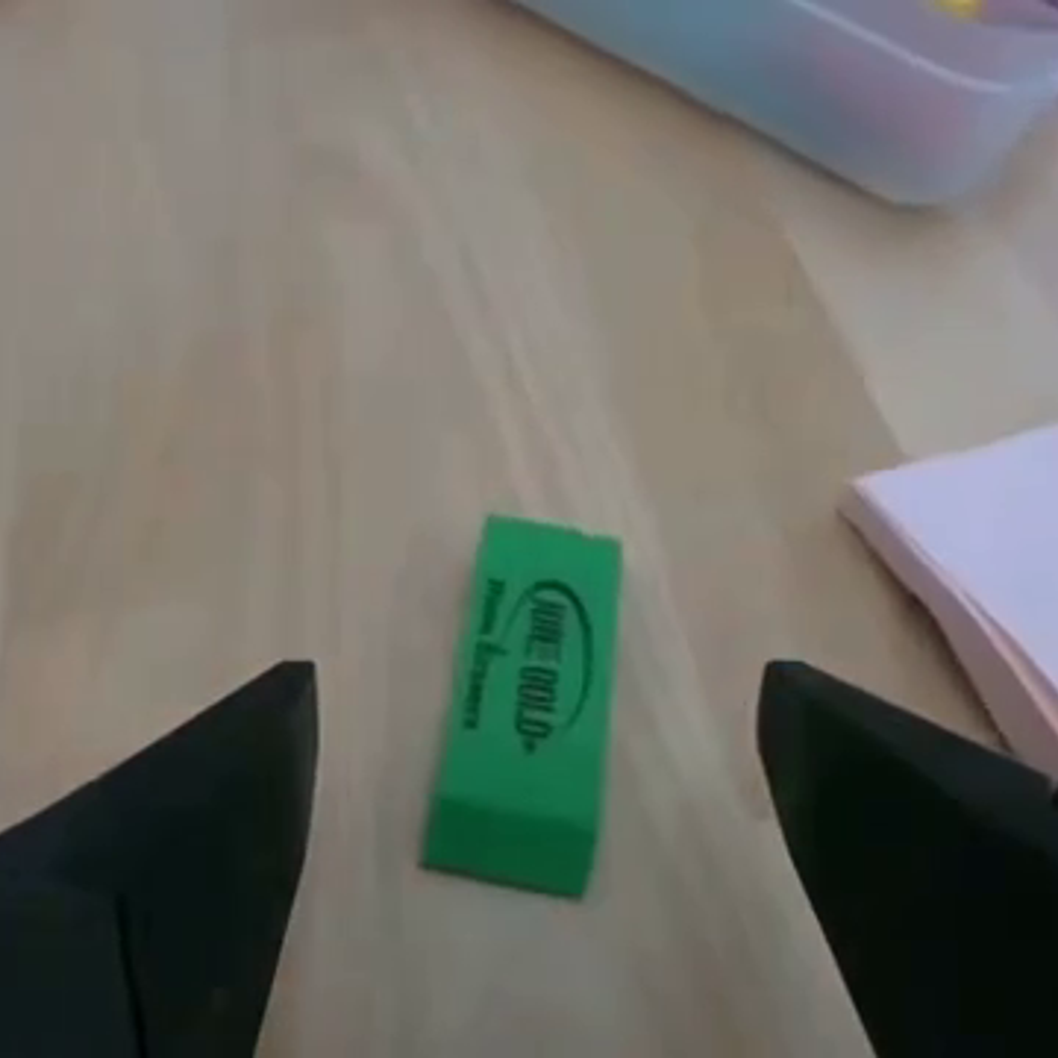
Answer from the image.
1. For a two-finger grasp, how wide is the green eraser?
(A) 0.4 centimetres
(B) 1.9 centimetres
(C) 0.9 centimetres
(B)
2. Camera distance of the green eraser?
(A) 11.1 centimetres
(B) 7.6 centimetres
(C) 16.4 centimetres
(A)
